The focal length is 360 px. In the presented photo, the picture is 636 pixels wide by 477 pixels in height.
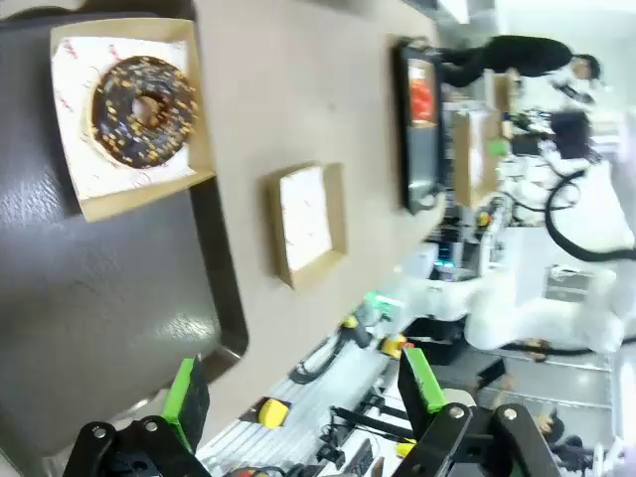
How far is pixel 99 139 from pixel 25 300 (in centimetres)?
13.5

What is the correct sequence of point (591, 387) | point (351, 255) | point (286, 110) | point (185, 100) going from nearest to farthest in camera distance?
point (185, 100) → point (286, 110) → point (351, 255) → point (591, 387)

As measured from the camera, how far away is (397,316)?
1026 mm

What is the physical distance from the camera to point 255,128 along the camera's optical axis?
0.389 meters

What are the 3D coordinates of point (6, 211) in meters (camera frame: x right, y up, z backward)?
(-0.224, 0.023, -0.188)

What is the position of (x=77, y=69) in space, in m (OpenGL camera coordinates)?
(-0.182, 0.132, -0.206)

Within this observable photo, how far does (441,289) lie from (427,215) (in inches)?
8.70

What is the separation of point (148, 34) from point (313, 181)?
29.6cm

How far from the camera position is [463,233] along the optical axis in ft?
7.899

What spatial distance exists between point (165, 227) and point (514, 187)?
8.159 ft

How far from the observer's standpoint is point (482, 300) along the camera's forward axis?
0.894m

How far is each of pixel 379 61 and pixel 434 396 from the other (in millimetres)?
633

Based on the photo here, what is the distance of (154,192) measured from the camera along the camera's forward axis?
26.4 centimetres

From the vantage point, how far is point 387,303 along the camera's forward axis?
39.99 inches

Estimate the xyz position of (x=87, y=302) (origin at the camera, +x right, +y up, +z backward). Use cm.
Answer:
(-18.9, -4.9, -25.2)

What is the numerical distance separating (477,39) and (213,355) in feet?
14.764

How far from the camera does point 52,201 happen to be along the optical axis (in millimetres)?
219

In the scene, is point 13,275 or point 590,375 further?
point 590,375

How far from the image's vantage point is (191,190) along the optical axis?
12.84 inches

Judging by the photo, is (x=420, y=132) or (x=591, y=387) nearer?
(x=420, y=132)

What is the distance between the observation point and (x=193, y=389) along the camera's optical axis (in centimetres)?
11.4

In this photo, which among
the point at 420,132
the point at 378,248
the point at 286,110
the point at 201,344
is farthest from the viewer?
the point at 420,132
